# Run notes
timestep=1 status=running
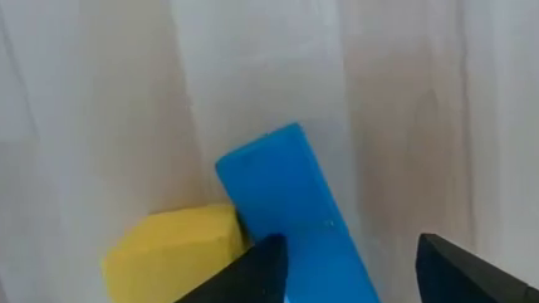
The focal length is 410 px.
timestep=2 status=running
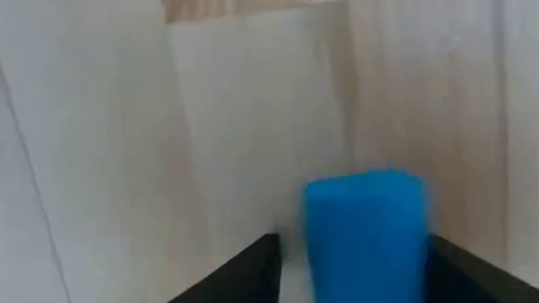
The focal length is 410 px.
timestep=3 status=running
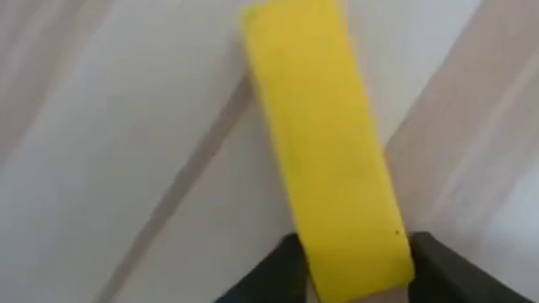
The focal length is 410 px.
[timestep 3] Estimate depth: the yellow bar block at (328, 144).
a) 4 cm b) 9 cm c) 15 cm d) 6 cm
b)
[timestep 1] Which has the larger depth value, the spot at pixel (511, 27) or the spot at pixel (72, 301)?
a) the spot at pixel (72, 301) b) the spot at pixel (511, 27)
a)
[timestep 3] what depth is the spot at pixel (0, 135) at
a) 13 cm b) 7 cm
a)
